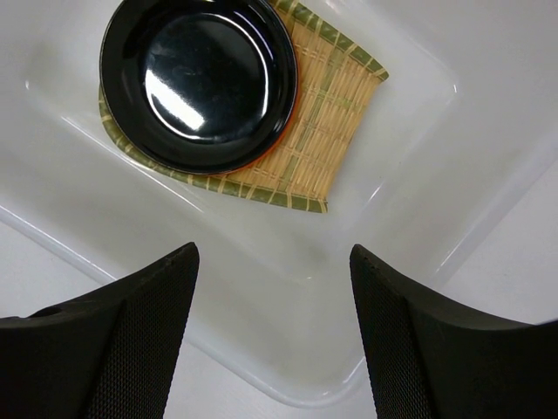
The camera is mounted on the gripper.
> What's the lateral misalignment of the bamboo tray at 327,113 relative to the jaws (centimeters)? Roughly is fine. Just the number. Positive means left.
-4
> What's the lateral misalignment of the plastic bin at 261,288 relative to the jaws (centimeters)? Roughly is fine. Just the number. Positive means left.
2
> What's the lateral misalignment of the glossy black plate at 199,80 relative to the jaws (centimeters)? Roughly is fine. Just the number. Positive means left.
7
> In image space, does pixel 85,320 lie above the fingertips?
no
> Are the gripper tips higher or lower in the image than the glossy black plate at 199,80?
lower
